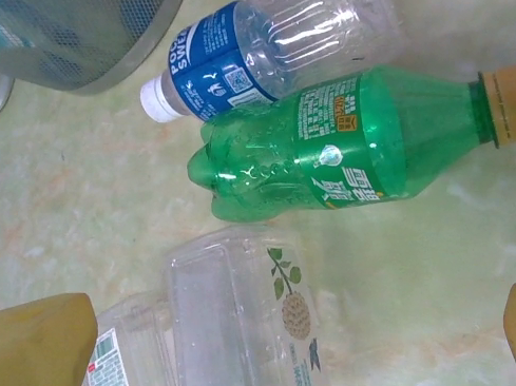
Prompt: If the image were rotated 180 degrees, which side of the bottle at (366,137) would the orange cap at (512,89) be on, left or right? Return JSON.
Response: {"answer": "left"}

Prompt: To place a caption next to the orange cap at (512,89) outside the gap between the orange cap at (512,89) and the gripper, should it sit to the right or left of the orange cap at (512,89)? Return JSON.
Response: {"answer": "right"}

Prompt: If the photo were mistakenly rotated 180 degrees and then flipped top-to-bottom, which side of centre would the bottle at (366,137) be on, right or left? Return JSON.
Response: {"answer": "left"}

